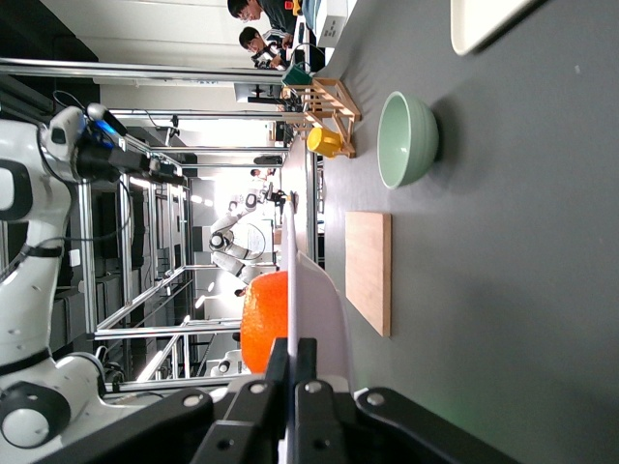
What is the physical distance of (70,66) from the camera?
1.287 m

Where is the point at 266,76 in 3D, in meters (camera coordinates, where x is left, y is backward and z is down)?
(0.172, -1.392, -0.585)

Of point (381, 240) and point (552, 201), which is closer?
point (552, 201)

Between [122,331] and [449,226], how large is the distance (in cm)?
207.3

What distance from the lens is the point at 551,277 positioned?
31.4cm

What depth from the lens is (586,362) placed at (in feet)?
0.917

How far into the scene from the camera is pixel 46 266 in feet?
2.202

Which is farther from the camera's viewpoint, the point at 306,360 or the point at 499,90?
the point at 499,90

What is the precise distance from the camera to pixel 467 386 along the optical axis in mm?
449

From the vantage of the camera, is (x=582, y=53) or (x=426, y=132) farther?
(x=426, y=132)

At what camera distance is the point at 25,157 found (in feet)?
2.010

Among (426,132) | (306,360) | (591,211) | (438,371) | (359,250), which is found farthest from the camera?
(359,250)

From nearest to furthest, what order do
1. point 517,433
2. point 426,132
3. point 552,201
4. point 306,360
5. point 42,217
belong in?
point 306,360 → point 552,201 → point 517,433 → point 426,132 → point 42,217

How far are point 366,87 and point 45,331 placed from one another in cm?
81.5

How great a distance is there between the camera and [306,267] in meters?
0.193

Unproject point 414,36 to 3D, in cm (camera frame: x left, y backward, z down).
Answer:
(-15.8, -57.4, -30.5)

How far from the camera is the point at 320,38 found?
115.1 centimetres

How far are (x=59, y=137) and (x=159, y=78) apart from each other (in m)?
0.840

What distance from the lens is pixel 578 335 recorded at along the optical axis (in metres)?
0.286

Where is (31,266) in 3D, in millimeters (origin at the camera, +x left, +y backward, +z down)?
(496, -654, 58)

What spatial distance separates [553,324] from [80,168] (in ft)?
2.393

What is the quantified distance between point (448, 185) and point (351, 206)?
0.528 metres
